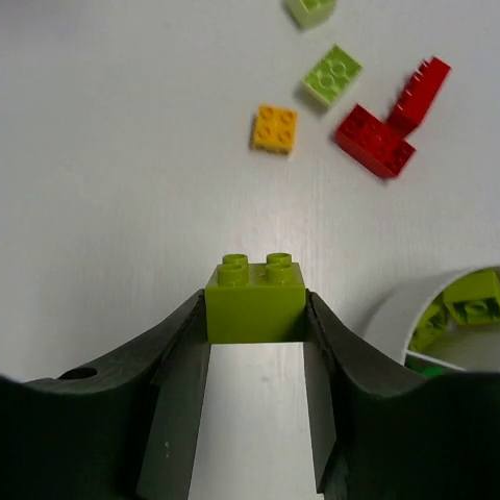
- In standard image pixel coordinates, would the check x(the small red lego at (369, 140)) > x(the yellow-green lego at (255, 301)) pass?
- yes
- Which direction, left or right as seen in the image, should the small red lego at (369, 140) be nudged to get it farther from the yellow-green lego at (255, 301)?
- right
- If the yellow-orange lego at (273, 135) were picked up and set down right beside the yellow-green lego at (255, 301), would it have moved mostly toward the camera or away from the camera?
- toward the camera
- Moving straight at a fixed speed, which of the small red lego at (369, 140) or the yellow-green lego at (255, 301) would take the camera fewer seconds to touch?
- the yellow-green lego
